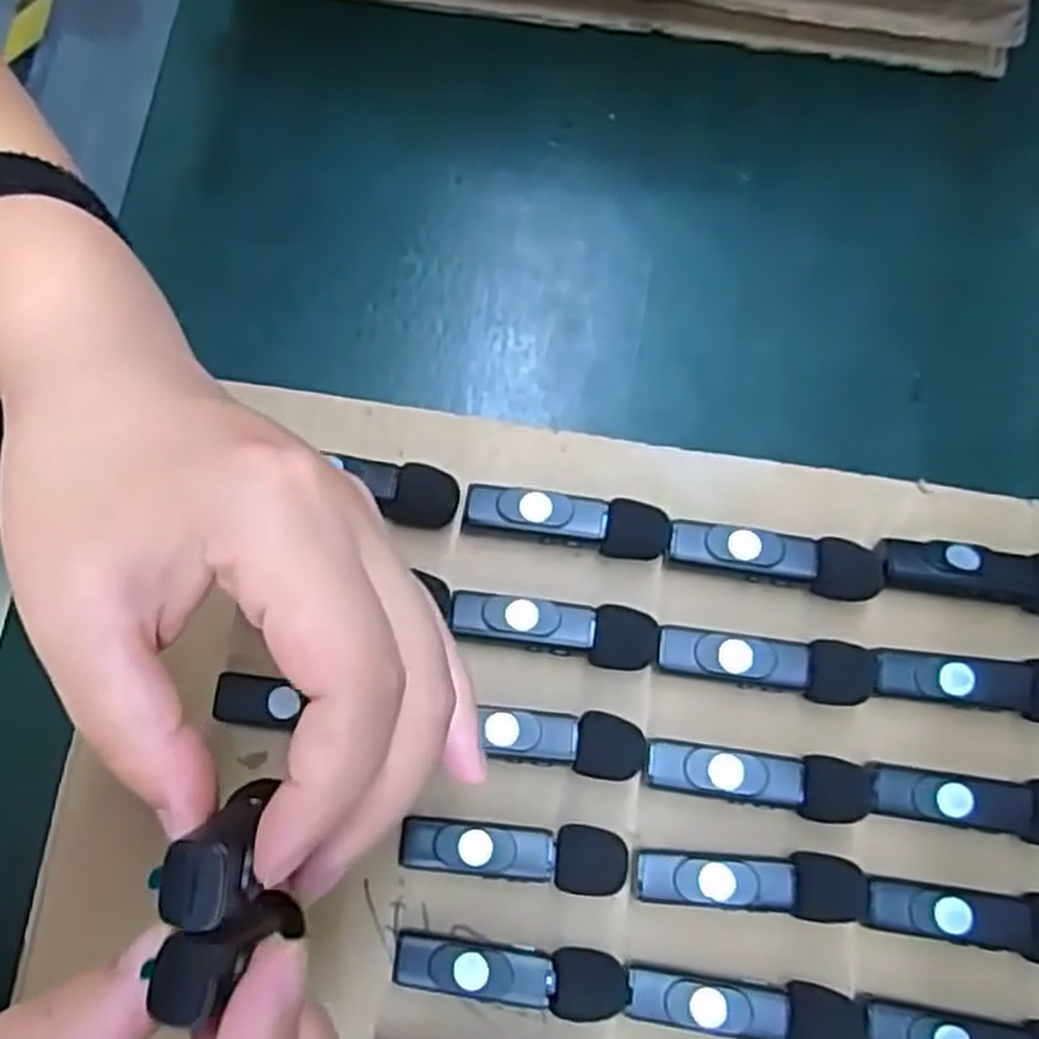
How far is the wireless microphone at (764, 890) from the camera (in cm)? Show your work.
Opposite edges: (633, 868), (868, 894)
Actual span parallel to the image plane ≈ 6.9 cm
Span in pixels = sqrt((868 - 633)^2 + (894 - 868)^2) = 236 px
Focal length ≈ 900 px
Distance = focal length * actual span / span in pixels = 900 * 6.9 / 236 = 26.3 cm
